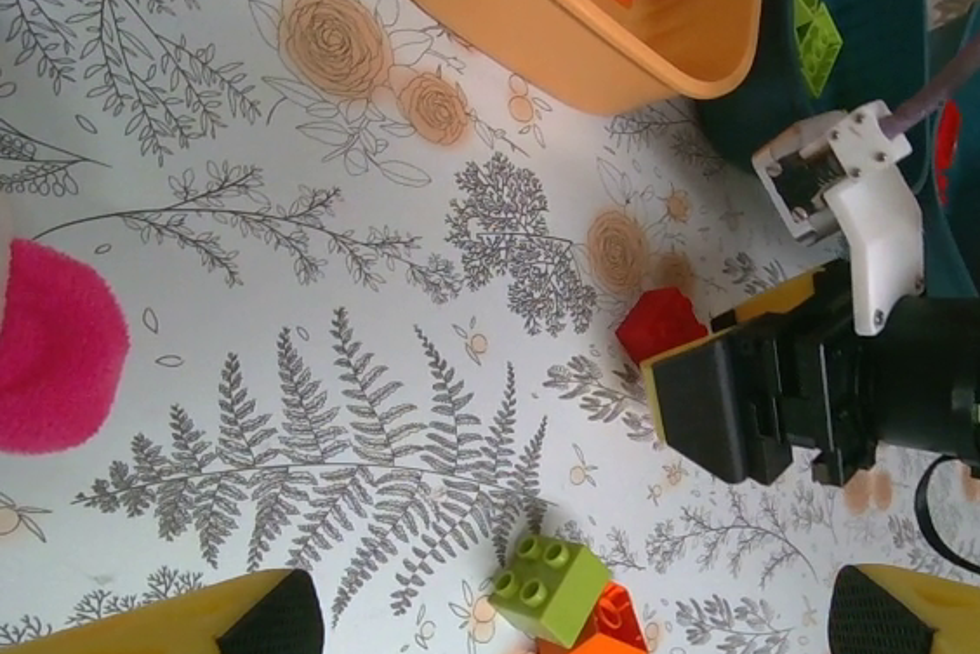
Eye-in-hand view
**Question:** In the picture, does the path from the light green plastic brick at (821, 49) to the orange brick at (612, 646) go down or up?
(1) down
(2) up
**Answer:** 1

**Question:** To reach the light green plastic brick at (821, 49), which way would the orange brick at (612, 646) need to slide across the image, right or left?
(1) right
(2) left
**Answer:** 1

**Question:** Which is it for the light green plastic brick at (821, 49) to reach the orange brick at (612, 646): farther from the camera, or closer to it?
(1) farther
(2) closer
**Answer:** 2

